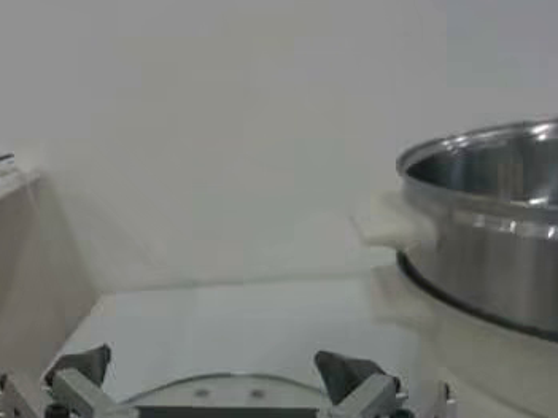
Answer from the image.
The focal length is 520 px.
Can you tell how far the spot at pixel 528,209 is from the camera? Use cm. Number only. 29
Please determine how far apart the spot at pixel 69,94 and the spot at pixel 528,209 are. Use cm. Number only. 61
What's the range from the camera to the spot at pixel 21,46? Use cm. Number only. 69
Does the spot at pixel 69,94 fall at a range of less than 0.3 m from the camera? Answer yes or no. no
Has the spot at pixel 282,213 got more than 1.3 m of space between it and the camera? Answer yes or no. no
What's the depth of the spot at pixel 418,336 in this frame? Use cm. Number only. 40
